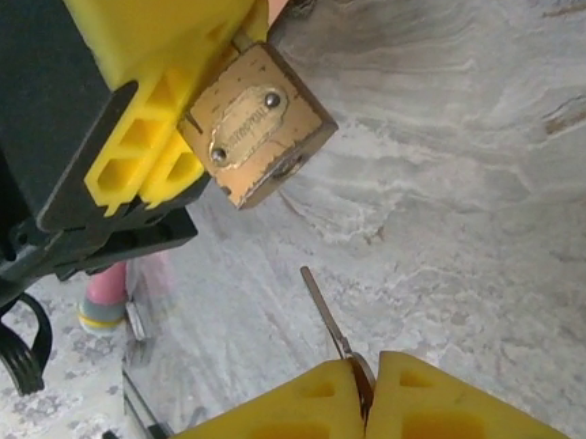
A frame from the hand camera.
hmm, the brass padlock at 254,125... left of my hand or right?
Left

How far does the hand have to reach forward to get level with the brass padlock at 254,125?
Approx. 1.6 inches

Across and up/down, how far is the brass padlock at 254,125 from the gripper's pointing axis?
0.9 inches left, then 1.4 inches up

